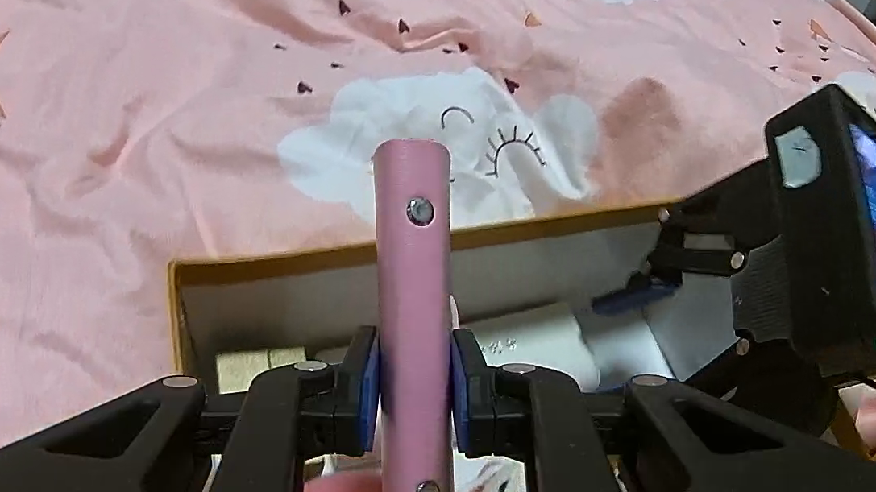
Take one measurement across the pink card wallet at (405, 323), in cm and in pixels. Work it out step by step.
Real size ≈ 1.6 cm
Opposite edges: (379, 324), (452, 323)
Size in pixels = √((452 - 379)² + (324 - 323)²) = 73 px
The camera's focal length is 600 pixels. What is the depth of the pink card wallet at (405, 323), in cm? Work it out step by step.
Distance = focal length × real size / size in pixels = 600 × 1.6 / 73 = 13.2 cm
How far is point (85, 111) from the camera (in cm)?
38.2
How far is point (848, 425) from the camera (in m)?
0.230
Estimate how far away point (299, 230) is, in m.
0.348
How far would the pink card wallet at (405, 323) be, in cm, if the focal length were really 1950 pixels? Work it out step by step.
Distance = focal length × real size / size in pixels = 1950 × 1.6 / 73 = 42.7 cm
